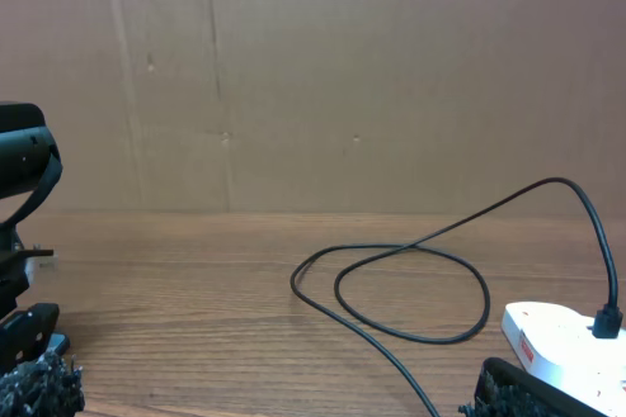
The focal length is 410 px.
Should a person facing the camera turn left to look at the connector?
yes
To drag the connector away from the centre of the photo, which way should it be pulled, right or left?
right
